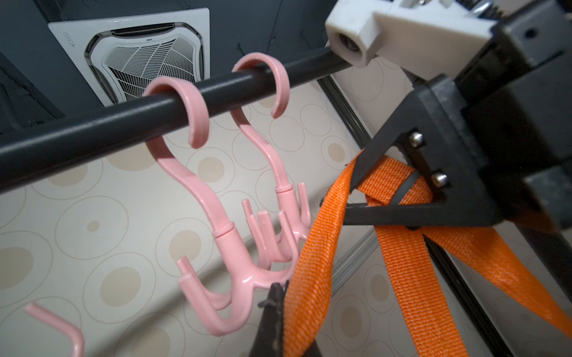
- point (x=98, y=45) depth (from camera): 129.2 cm
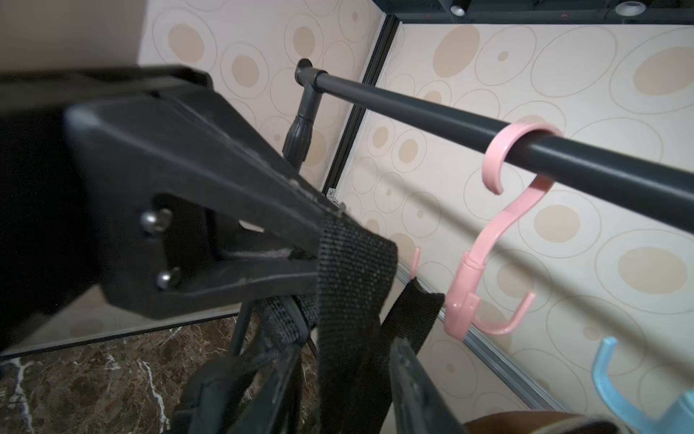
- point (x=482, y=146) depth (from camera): 14.2 cm
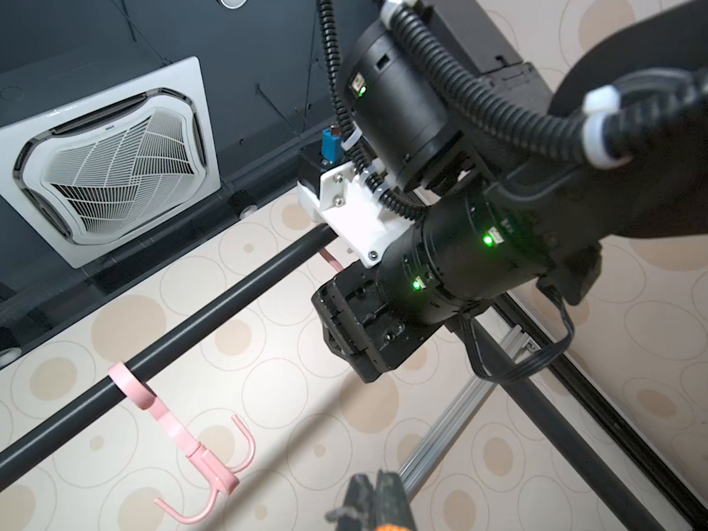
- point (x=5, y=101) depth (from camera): 159.0 cm
